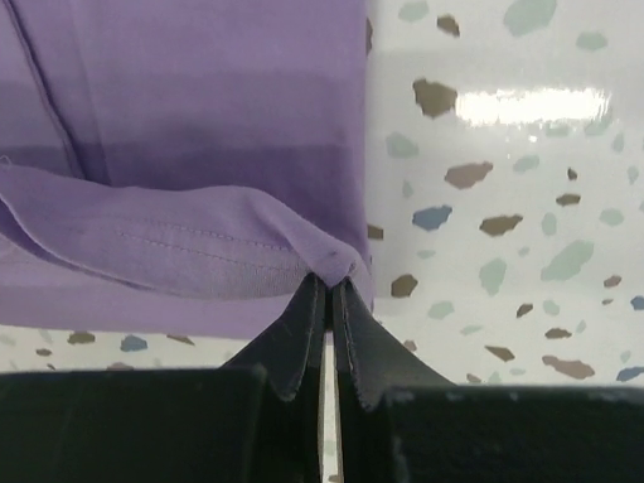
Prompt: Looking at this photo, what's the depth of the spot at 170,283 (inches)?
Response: 7.2 in

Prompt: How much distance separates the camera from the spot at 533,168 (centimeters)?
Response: 21.4 cm

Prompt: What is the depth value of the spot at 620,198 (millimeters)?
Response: 217 mm

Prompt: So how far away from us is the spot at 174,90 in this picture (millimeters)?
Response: 204 mm

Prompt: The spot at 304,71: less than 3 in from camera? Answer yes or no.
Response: no

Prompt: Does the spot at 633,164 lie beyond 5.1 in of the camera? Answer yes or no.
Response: yes

